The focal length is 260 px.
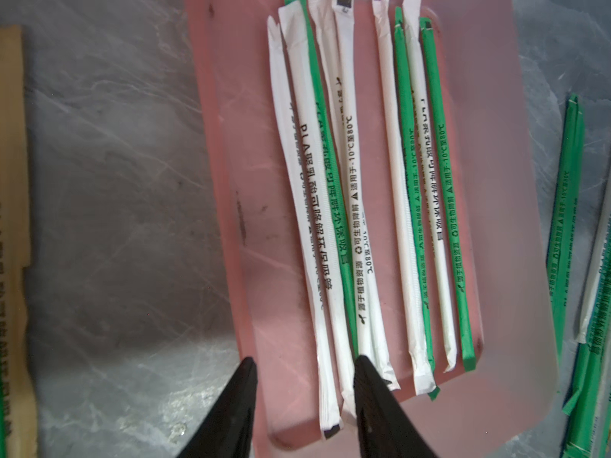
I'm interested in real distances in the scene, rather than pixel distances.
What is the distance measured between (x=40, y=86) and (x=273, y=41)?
4.41 inches

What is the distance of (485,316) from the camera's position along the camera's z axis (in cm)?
19.3

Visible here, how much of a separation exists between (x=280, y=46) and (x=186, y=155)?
7.8cm

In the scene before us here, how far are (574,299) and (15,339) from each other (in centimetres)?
39.1

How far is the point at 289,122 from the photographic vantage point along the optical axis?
14.5 cm

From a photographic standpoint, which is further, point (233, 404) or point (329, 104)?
point (329, 104)

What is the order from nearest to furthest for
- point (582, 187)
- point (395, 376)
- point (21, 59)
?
point (21, 59) < point (395, 376) < point (582, 187)

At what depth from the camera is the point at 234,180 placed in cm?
14.0

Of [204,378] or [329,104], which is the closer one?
[204,378]

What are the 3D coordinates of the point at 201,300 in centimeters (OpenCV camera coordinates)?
(-5.5, 3.5, 13.5)

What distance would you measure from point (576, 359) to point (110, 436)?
359 millimetres

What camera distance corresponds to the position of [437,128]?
17.9 cm

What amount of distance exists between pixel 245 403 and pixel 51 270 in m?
0.112

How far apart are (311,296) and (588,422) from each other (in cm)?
27.9

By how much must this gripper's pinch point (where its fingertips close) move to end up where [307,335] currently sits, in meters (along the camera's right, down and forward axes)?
(0.000, 0.009, 0.054)

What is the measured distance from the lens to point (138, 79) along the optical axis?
12.8cm

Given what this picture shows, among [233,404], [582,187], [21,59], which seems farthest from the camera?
[582,187]

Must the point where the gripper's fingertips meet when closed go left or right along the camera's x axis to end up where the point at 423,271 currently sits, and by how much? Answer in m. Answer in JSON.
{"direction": "right", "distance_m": 0.078}

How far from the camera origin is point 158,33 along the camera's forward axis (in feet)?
0.429

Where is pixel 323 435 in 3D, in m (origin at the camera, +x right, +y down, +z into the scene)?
(0.011, 0.112, 0.150)

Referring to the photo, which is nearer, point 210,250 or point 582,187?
point 210,250

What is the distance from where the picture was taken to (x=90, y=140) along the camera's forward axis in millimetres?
121

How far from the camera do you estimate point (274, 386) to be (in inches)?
5.68

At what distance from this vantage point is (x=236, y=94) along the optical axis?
0.140 metres

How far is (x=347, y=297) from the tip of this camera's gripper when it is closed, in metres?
0.062

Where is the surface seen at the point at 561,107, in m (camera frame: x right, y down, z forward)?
(0.239, -0.106, 0.233)

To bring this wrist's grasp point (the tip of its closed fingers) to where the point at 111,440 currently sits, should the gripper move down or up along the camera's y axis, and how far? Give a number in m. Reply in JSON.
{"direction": "down", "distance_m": 0.044}
